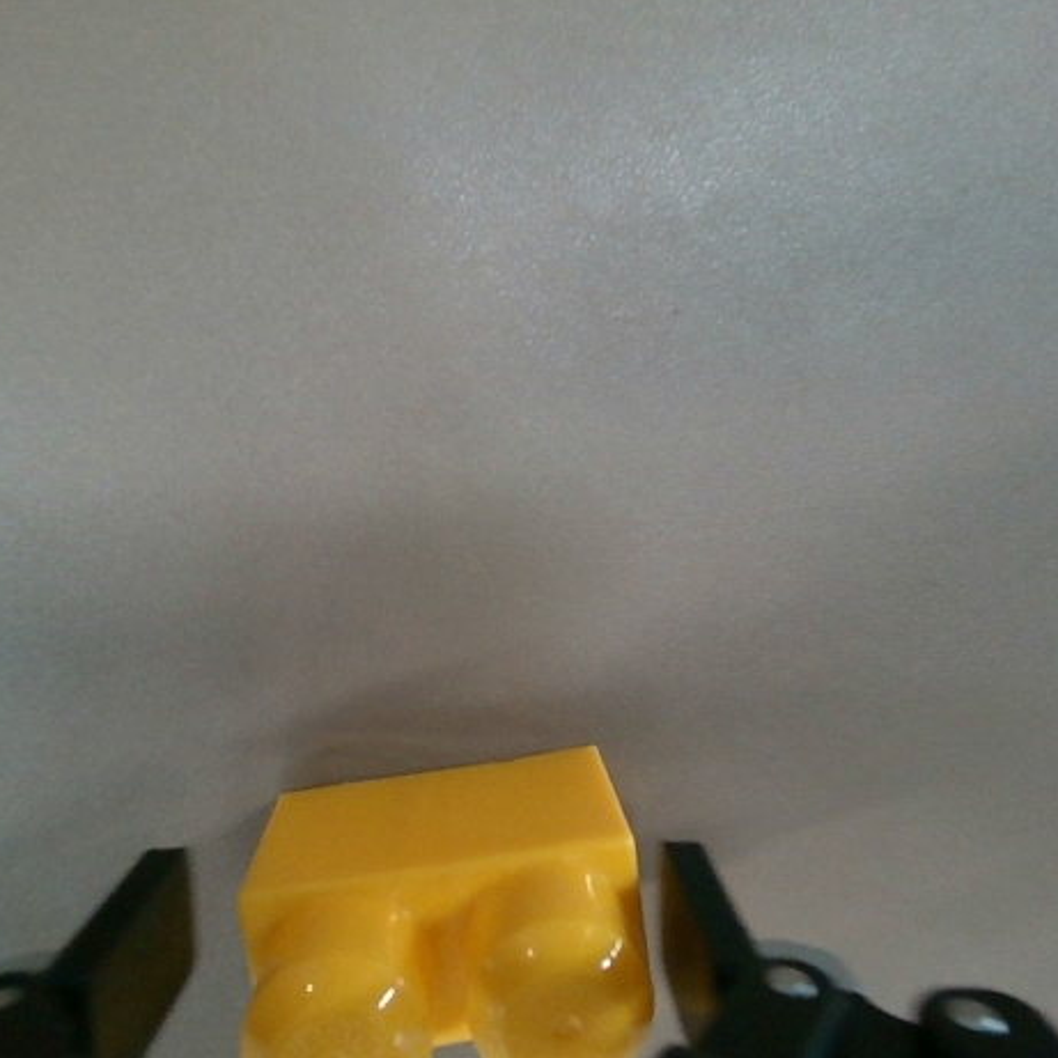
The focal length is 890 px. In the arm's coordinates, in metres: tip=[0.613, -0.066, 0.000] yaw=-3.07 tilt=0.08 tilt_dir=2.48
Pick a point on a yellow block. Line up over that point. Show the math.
Yellow block: at (444, 905)
Spot straight below the gripper: (428, 871)
Offset right in the image ≈ 0.003 m
Offset up in the image ≈ 0.008 m (measured in the arm's xy plane; from this camera angle, the point appears below the landing spot)
Image right, in the arm's axes = (cos(yaw), sin(yaw)) = (cos(-3.07), sin(-3.07)) = (-0.997, -0.072)
Image up, in the arm's axes = (-sin(yaw), cos(yaw)) = (0.072, -0.997)
Move = offset right × image right + offset up × image up = 0.003 × (-0.997, -0.072) + 0.008 × (0.072, -0.997) = (-0.002, -0.008) m
New position = tip + move = (0.613, -0.066) + (-0.002, -0.008) = (0.611, -0.074) m
Distance to move = √((-0.002)² + (-0.008)²) = 0.008 m
Already lined up (within 0.02 m)? 0.008 < 0.02, so yes
